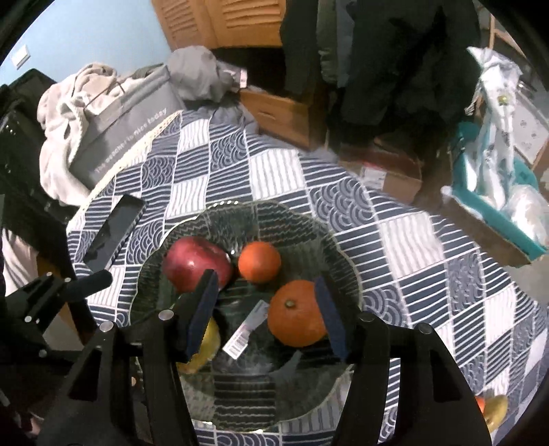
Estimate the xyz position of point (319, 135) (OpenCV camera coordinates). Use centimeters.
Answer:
(21.1, -33.4, 75.2)

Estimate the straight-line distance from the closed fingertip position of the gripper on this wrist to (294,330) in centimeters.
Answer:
6.9

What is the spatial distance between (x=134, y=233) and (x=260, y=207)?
0.722ft

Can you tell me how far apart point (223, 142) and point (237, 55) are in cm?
66.1

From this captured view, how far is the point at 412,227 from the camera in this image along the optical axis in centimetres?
20.8

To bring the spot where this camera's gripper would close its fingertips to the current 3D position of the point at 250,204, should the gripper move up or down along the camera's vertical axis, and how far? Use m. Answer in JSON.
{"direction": "up", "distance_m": 0.060}

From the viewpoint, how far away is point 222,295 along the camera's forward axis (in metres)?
0.240

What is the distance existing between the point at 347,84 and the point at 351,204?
0.299m

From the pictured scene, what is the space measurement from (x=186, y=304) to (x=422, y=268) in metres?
0.237

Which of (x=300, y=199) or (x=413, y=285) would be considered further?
(x=300, y=199)

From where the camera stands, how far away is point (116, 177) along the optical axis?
0.364 meters

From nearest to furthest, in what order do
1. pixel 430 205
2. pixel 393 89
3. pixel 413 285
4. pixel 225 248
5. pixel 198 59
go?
pixel 413 285
pixel 225 248
pixel 393 89
pixel 430 205
pixel 198 59

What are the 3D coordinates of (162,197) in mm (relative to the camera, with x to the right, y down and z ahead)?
(-177, -42, 334)

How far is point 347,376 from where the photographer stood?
153mm

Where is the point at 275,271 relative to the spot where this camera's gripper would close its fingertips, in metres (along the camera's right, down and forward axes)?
(0.010, 0.017, 0.095)

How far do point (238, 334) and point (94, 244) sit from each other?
30.4 centimetres

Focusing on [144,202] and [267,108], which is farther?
[267,108]

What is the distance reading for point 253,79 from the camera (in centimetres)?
76.8

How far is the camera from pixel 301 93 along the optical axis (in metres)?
0.471

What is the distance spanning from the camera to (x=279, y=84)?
0.720 m

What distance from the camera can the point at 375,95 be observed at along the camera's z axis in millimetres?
339

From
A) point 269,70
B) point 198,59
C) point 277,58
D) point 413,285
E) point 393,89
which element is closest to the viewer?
point 413,285

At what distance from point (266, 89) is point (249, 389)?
89.8cm

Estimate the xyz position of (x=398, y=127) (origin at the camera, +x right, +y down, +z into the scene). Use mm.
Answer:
(385, -271, 479)

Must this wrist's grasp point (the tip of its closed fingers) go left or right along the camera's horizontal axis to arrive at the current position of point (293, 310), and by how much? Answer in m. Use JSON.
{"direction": "right", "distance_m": 0.023}

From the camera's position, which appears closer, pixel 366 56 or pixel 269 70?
pixel 366 56

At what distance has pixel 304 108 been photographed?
2.074 ft
